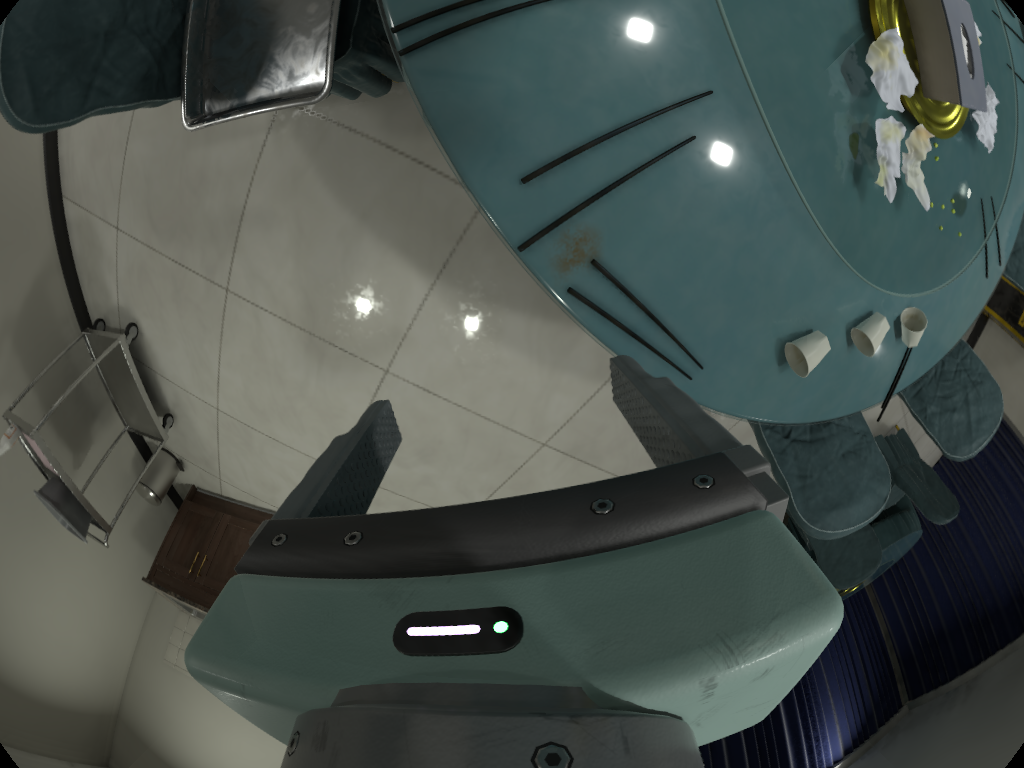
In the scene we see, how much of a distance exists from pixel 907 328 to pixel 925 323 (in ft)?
0.217

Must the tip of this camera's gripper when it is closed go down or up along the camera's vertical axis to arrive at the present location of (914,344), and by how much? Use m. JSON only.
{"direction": "up", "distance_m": 0.093}

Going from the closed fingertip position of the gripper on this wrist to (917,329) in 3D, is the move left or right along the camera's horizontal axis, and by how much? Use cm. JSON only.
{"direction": "right", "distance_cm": 88.2}

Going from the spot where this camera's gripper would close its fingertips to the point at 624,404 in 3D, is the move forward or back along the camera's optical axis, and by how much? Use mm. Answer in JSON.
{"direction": "back", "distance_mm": 25}

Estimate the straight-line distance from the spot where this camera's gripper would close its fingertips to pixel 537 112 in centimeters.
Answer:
35.3

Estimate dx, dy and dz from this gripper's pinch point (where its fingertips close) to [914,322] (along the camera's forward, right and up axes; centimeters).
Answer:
(28.4, 87.4, 14.1)

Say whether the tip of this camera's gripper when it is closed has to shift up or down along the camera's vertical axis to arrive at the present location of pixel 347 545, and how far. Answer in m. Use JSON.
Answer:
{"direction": "down", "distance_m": 0.024}

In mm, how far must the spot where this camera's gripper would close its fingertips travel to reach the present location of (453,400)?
1434

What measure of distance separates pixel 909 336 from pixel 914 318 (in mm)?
57

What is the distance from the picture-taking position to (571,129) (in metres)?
0.358

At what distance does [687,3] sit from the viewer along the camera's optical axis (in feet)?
0.790

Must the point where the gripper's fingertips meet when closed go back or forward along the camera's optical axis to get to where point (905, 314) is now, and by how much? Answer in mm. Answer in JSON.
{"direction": "forward", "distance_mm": 289}

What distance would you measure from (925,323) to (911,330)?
6.7cm

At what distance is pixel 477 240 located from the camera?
117.7 centimetres

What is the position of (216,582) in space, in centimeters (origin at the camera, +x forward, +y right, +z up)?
(166.1, -190.6, -128.0)

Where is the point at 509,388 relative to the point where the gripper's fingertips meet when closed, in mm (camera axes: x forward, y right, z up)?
(1374, -5, -10)

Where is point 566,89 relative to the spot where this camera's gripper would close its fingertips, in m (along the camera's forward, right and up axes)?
(0.142, 0.066, 0.337)

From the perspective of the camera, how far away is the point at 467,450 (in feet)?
5.881

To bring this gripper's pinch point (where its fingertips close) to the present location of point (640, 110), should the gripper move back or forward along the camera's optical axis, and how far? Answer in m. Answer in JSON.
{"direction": "forward", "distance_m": 0.153}

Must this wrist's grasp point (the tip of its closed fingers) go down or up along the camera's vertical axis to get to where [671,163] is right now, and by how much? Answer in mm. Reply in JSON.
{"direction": "up", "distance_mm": 277}
